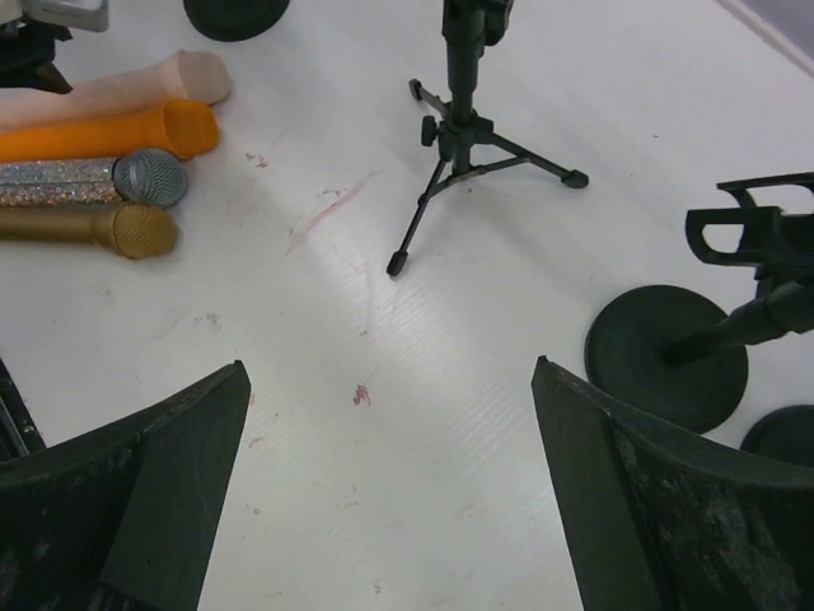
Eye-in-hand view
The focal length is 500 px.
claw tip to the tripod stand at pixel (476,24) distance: 8.0 inches
